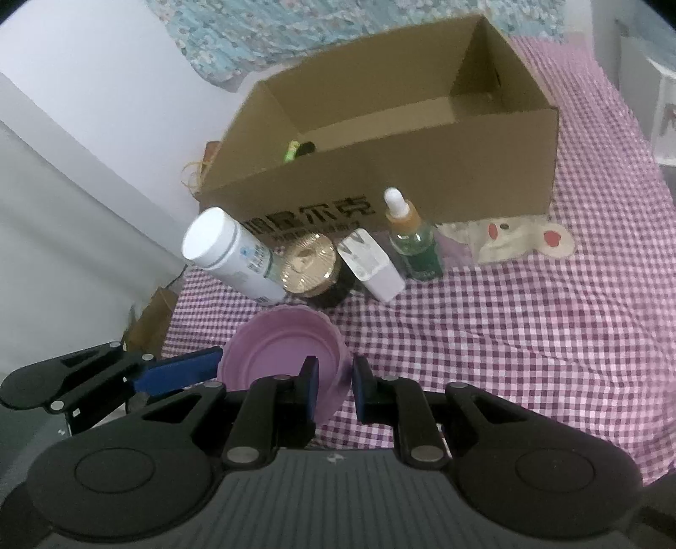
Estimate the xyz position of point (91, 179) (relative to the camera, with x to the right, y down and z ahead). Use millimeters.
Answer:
(-757, -336, 719)

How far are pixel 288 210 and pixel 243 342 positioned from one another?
0.504 ft

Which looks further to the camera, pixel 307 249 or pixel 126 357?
pixel 307 249

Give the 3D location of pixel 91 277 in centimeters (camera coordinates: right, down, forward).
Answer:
(-89.0, -3.8, 90.4)

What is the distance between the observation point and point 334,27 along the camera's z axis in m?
0.715

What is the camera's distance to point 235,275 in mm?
263

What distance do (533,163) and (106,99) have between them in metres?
0.993

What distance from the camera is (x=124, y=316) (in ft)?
3.389

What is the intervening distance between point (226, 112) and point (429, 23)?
989 mm

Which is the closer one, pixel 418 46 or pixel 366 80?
pixel 418 46

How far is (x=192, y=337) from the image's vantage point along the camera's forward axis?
0.357 m

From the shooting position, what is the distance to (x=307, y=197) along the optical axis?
25.8 cm

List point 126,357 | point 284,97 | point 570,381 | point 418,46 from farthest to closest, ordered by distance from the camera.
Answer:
1. point 284,97
2. point 418,46
3. point 570,381
4. point 126,357

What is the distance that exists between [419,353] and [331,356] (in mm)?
104

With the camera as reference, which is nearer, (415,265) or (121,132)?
(415,265)

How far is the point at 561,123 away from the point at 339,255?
291 millimetres

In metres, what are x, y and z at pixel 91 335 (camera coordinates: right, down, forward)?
(-0.909, 0.176, 0.913)

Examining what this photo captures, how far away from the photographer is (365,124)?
0.375 meters

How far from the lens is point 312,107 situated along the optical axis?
0.388 metres

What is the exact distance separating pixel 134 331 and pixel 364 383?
4.111 feet

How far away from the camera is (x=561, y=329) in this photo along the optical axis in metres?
0.184

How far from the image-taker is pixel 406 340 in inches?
9.41

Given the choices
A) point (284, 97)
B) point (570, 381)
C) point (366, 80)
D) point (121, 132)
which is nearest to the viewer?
point (570, 381)
